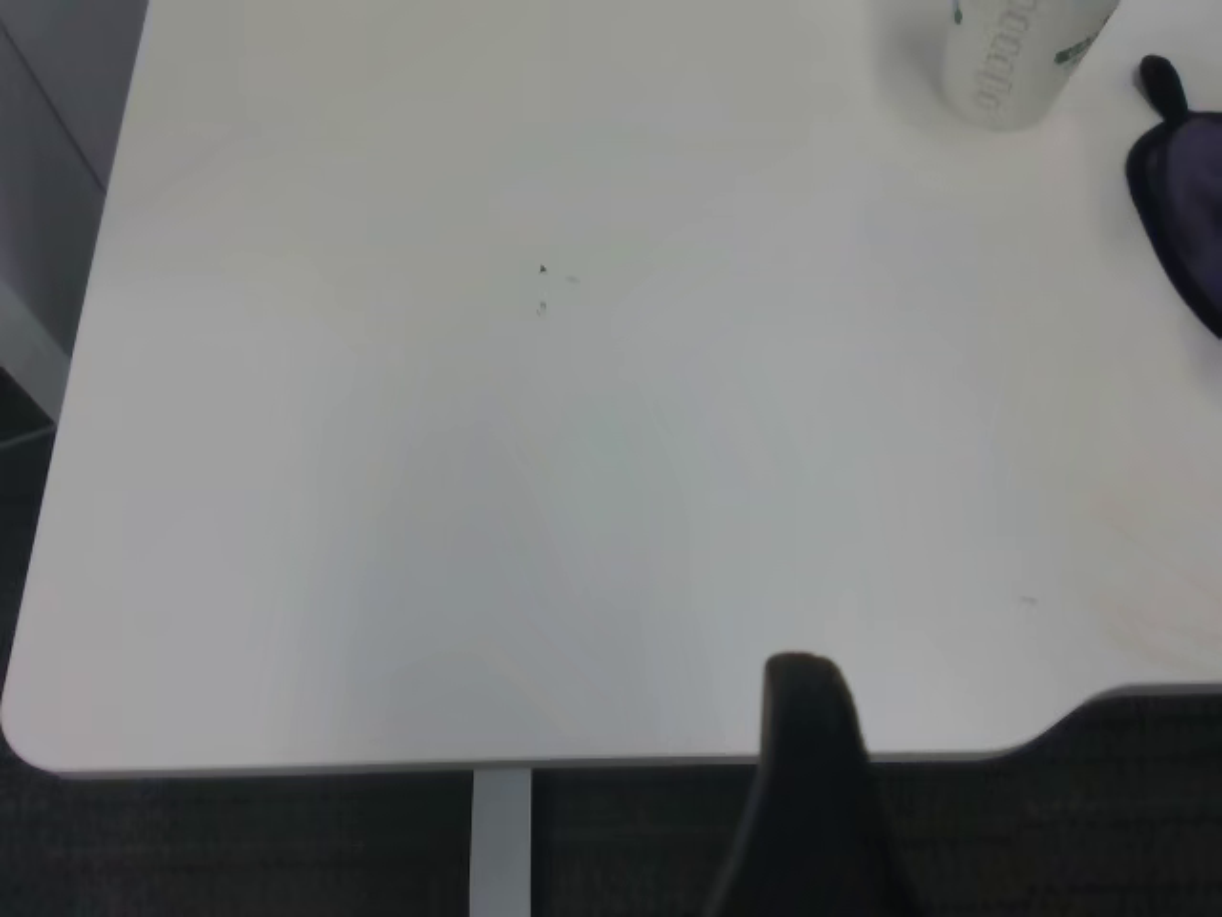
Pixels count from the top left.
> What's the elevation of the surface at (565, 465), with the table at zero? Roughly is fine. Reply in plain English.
It's 0 centimeters up.
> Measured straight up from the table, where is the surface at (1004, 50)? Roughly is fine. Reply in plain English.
Its height is 5 centimeters.
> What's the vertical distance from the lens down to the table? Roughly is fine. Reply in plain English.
It's 48 centimeters up.
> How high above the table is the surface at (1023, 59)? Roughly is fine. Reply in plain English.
Its height is 5 centimeters.
